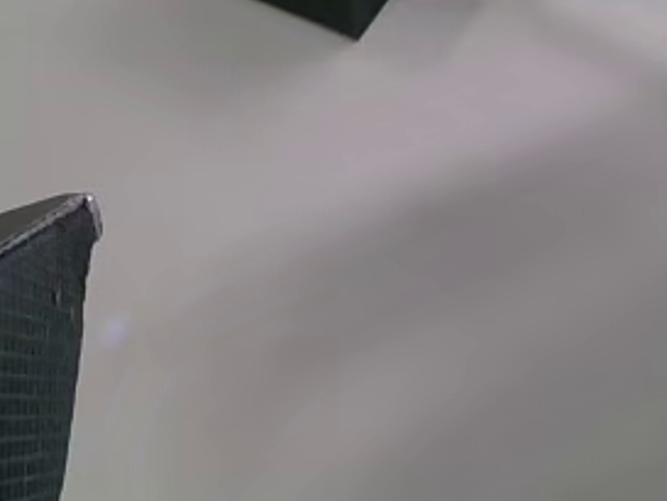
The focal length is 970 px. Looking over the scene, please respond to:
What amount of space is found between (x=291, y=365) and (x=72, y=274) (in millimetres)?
64

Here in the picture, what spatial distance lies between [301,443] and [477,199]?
54 millimetres

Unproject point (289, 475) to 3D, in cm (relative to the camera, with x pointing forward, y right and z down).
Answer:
(14.5, -0.6, 3.3)

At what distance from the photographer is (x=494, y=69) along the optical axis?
0.611 feet

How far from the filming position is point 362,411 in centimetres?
15.0

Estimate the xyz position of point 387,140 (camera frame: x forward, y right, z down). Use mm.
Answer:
(182, 10, -21)

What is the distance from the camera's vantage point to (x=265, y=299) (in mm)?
163

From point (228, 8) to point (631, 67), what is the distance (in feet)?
0.276

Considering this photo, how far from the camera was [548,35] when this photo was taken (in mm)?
188

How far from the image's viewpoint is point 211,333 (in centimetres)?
15.9

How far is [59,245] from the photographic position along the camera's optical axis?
0.304 ft

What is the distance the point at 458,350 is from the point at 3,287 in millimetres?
89

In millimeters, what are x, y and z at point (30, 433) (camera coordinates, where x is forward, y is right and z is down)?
(80, -25, 15)

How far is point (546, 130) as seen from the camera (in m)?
0.177

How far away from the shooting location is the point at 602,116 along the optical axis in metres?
0.177

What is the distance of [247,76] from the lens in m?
0.194
